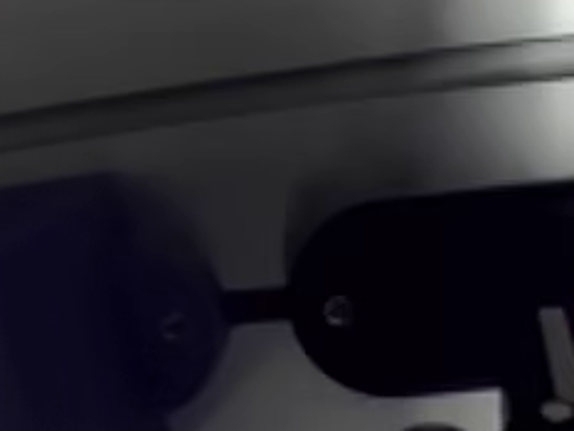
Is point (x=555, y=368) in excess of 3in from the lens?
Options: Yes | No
Yes
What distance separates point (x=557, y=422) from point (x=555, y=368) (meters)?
0.020m
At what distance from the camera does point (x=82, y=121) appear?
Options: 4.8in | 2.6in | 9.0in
9.0in
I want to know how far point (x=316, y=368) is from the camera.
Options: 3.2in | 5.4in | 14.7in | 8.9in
8.9in
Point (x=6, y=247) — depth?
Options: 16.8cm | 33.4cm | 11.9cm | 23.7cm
16.8cm
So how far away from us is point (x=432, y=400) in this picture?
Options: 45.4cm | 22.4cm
22.4cm
